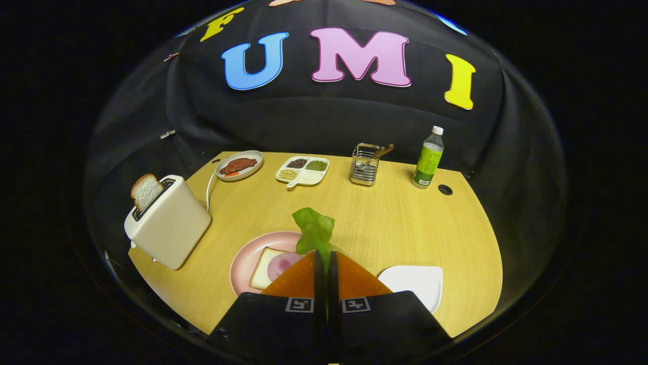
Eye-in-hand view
Operator: Is it point [189, 161] or point [379, 178] that's closer to the camera?
Robot: point [379, 178]
Operator: Estimate the camera's range to point [460, 152]. (in cm)
Robot: 59.5
Operator: Can you see whether point [287, 138] or point [451, 181] is farther from the camera?
Robot: point [287, 138]
Operator: Which of point [352, 284] and point [231, 208] is at the front, depth-wise?
Robot: point [352, 284]
Operator: Taking depth into account, what's the distance between point [287, 138] and point [352, 284]? (in cm)
Robot: 68.1
